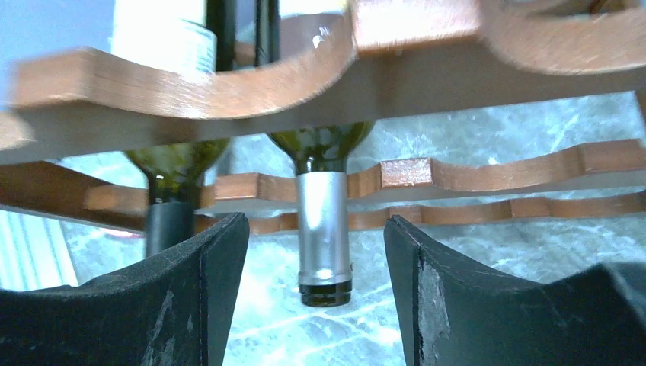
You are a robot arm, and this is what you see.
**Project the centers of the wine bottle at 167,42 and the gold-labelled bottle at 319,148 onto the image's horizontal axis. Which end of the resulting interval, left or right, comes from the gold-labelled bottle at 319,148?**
right

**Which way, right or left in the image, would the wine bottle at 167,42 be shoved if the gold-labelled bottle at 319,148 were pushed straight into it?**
left

